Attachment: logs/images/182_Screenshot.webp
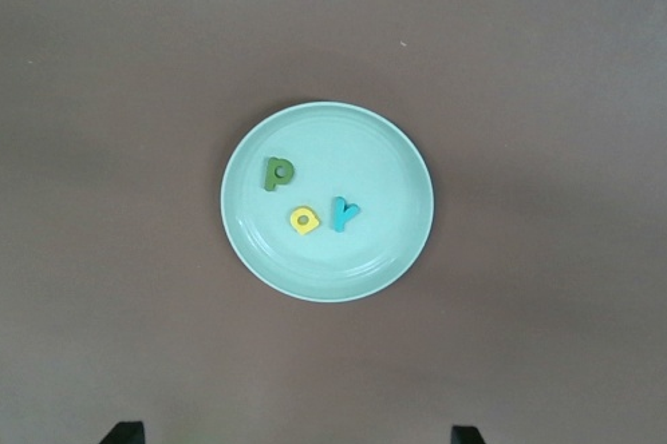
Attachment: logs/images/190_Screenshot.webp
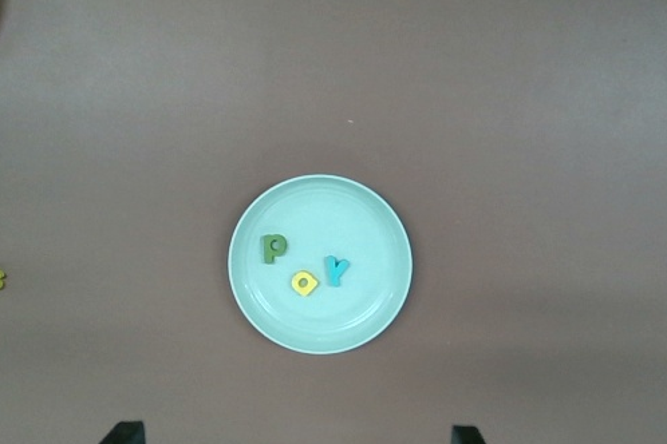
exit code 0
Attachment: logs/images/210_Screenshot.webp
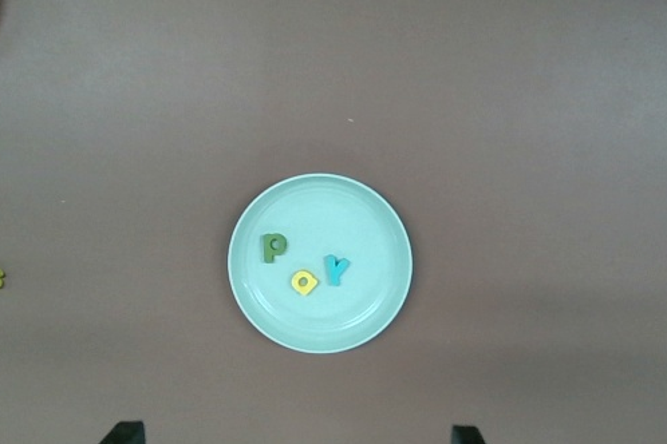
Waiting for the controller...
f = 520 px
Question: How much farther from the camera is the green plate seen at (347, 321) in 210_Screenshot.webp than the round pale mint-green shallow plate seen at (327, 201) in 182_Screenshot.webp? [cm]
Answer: 8.7

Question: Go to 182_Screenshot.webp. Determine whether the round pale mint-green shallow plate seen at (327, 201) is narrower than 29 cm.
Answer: Yes

